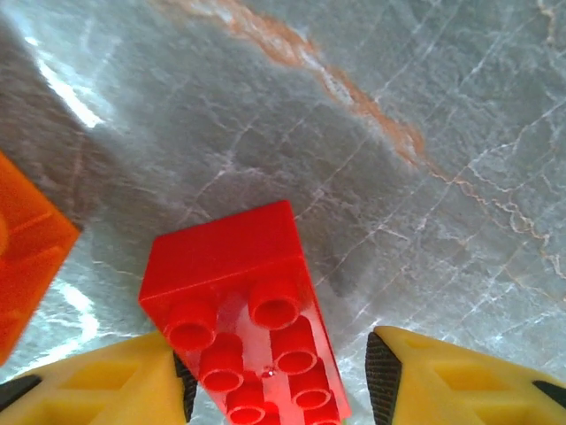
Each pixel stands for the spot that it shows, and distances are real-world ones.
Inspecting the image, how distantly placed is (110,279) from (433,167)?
7.9cm

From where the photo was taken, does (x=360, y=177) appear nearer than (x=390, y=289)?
Yes

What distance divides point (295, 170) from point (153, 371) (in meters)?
0.05

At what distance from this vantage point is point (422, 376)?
64mm

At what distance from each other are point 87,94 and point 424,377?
79 millimetres

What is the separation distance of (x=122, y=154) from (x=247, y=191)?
2.5cm

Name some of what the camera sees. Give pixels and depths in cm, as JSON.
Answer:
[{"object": "glossy red brick", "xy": [243, 302], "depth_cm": 6.5}]

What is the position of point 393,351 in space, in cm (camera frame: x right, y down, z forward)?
(2.5, 3.0, 7.5)

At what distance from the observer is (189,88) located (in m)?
0.06

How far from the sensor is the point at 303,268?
0.204 ft

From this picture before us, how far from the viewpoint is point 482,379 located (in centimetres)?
6.7

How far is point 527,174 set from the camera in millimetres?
81

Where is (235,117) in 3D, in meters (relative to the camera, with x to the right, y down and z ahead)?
(-0.008, -0.018, 0.065)

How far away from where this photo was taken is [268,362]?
7.7 centimetres

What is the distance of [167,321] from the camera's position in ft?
0.21

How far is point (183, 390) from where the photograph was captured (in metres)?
0.08

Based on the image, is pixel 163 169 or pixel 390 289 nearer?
pixel 163 169
